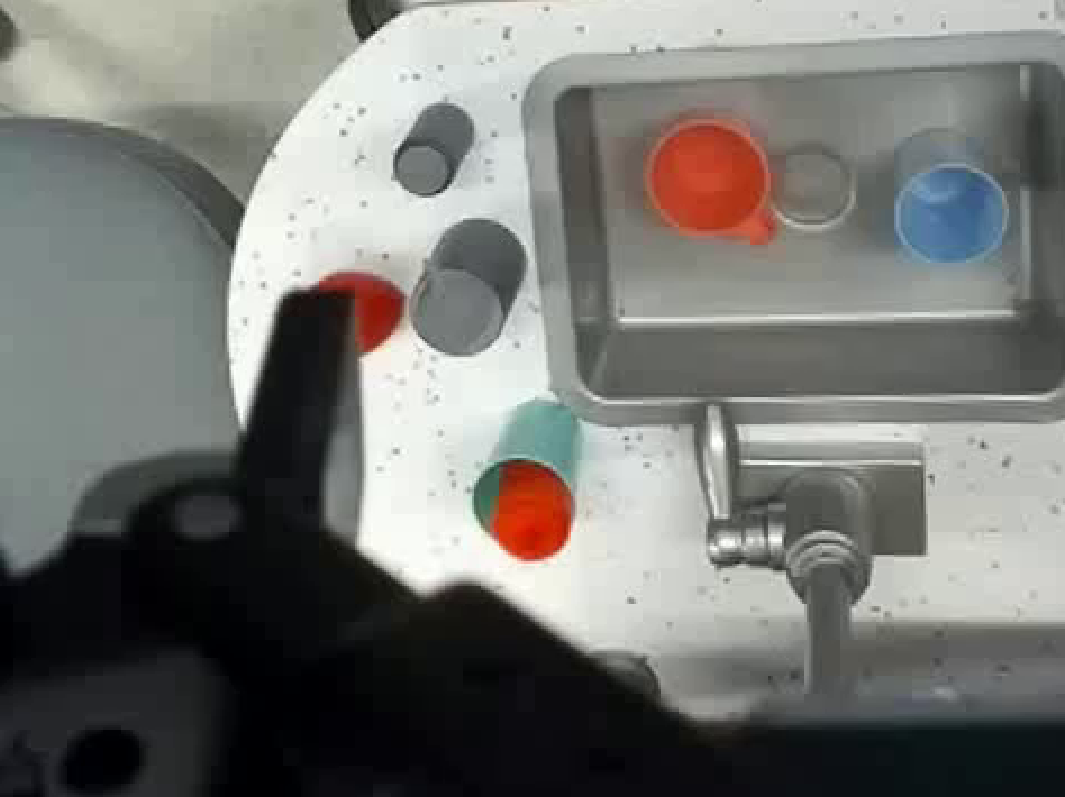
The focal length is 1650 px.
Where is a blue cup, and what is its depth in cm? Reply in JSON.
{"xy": [949, 191], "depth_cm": 77.3}
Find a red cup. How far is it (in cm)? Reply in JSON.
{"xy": [708, 173], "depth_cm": 82.1}
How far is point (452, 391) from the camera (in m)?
0.818
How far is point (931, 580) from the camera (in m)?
0.801
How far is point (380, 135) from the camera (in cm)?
78.0
